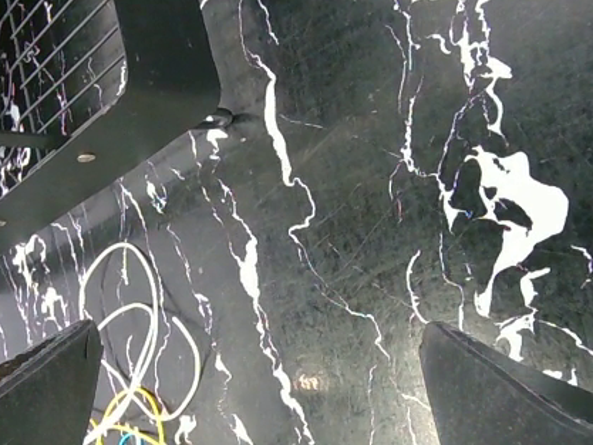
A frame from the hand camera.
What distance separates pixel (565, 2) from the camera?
Roughly 18cm from the viewpoint.
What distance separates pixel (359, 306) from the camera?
Roughly 23cm from the viewpoint.
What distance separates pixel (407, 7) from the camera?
Roughly 22cm from the viewpoint.
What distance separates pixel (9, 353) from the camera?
Roughly 42cm from the viewpoint.
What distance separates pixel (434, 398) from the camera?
Roughly 14cm from the viewpoint.
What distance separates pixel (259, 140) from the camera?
Roughly 26cm from the viewpoint.
